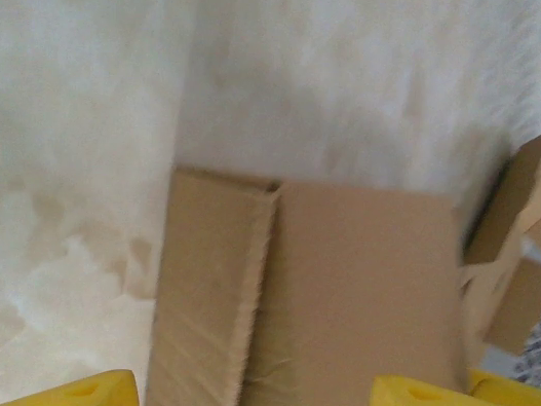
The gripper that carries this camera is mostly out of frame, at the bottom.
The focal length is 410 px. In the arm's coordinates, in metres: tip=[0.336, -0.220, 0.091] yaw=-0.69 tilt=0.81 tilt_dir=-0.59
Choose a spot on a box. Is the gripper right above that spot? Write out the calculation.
Box: at (303, 290)
Going straight down, the gripper lands at: (102, 287)
Error right in the picture ≈ 0.034 m
Error up in the picture ≈ 0.009 m
Picture right, in the arm's axes = (cos(yaw), sin(yaw)) = (cos(-0.69), sin(-0.69)) = (0.771, -0.637)
Picture up, in the arm's axes = (-sin(yaw), cos(yaw)) = (0.637, 0.771)
Move = error right · picture right + error up · picture up = 0.034 · (0.771, -0.637) + 0.009 · (0.637, 0.771) = (0.032, -0.015) m
Goal = tip + move = (0.336, -0.220) + (0.032, -0.015) = (0.368, -0.235) m
Distance to move = √(0.032² + (-0.015)²) = 0.035 m
Lined up (within 0.02 m)? 0.035 ≥ 0.02, so no
